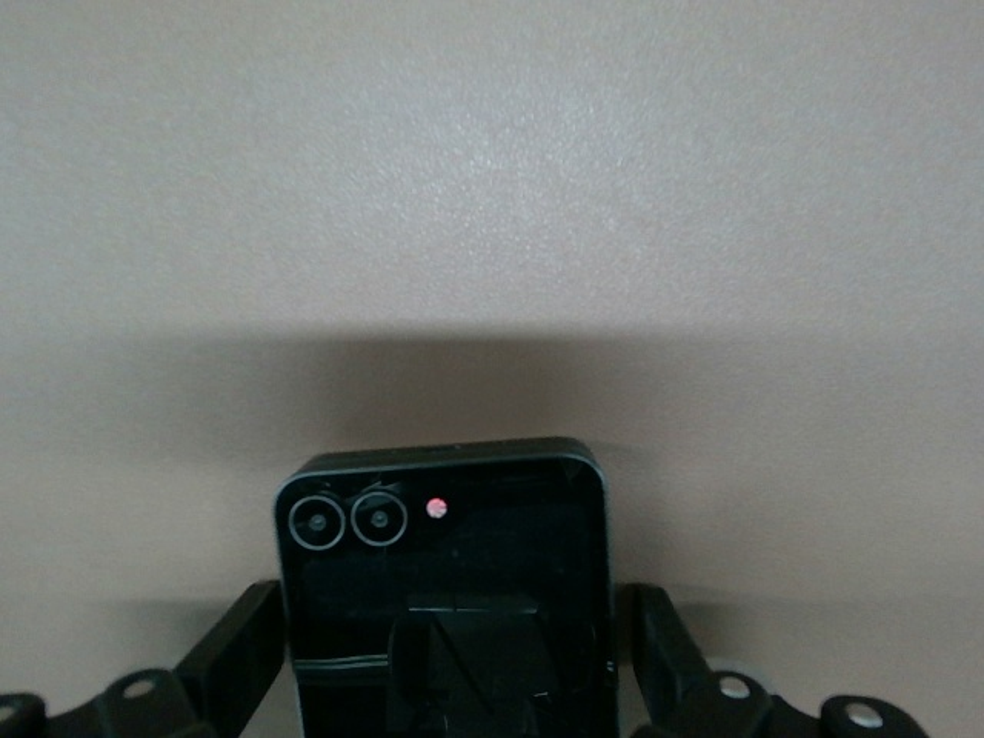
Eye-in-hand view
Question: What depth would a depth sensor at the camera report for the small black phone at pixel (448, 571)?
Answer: The camera is 12.6 cm from the small black phone at pixel (448, 571).

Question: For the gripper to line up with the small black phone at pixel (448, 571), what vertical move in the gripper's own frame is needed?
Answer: Nudge it 2.4 cm up.

